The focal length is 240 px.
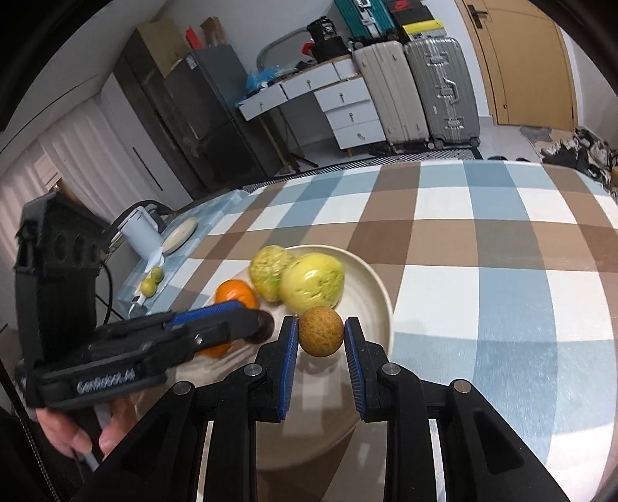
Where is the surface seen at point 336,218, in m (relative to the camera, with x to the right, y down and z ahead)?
(0.021, -0.064, 0.312)

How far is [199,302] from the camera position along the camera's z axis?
308 millimetres

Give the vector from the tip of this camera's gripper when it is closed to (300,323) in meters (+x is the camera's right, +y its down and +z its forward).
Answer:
(-0.012, -0.004, 0.005)

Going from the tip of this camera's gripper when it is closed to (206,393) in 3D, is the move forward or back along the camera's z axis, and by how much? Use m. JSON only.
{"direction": "back", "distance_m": 0.059}

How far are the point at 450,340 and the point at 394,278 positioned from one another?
7.9 cm

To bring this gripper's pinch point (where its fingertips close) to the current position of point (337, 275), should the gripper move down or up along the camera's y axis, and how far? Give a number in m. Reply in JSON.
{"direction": "up", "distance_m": 0.029}

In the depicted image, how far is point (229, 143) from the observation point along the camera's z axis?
2093mm

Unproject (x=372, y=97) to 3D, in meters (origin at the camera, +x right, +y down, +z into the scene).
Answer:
(0.373, -1.215, 1.352)

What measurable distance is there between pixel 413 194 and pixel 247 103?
2139mm

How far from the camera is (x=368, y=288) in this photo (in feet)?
0.620

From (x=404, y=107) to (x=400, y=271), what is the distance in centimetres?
166.8

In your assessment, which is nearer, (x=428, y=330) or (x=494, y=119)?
(x=428, y=330)

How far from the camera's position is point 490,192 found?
0.226 meters

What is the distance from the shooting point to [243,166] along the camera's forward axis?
227.9 cm

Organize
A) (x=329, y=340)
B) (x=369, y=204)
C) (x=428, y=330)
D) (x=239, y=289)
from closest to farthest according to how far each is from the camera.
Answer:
1. (x=329, y=340)
2. (x=428, y=330)
3. (x=239, y=289)
4. (x=369, y=204)

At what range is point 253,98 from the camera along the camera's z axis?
165.3 cm

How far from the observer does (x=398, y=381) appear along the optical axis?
0.073m

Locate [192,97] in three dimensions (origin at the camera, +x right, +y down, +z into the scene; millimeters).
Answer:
(-1333, -1764, 1727)

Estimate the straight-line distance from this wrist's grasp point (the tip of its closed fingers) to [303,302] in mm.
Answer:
54

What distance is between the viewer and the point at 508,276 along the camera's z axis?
0.154 metres

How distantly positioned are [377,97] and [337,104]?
0.324m

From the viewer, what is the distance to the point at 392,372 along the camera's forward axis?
0.254 ft

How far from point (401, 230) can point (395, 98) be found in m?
1.608

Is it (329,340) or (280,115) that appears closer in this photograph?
(329,340)

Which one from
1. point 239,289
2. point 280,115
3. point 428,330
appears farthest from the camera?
point 280,115

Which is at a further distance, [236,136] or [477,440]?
[236,136]

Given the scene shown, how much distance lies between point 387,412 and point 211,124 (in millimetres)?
2694
